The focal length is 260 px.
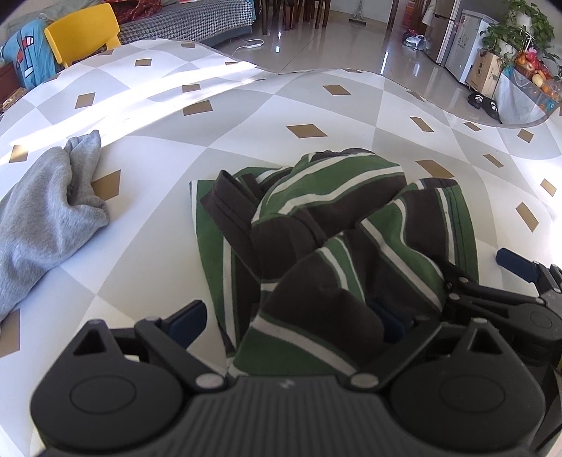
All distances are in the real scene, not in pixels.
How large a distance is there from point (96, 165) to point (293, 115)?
271 millimetres

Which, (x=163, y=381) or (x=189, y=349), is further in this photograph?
(x=189, y=349)

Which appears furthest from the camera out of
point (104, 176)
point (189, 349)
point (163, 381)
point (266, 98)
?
point (266, 98)

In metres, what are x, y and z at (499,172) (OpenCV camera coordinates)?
(0.391, -0.129, 0.350)

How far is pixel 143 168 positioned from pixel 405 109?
463 millimetres

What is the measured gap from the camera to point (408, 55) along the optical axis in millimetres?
1993

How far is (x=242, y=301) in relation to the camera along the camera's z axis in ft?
0.54

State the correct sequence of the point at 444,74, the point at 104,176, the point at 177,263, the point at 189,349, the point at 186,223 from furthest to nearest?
the point at 444,74
the point at 104,176
the point at 186,223
the point at 177,263
the point at 189,349

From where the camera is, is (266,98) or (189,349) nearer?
(189,349)

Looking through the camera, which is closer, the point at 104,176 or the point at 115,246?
the point at 115,246

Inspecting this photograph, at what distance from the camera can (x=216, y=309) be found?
0.17m

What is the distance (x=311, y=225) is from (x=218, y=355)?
0.337 feet

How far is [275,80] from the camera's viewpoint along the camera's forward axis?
16.93 inches

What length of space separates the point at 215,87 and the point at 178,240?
1.588 feet

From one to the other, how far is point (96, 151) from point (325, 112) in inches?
12.83

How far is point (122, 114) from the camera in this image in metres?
0.41

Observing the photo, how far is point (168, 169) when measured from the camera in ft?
0.81

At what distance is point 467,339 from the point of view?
0.07 metres

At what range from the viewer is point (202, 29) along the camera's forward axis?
3.340ft

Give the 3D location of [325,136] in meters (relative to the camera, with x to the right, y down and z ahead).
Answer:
(0.049, -0.134, 0.310)

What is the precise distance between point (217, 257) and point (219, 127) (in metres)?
0.20

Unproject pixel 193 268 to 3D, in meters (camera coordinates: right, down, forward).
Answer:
(-0.071, 0.019, 0.188)

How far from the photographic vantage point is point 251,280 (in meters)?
0.17
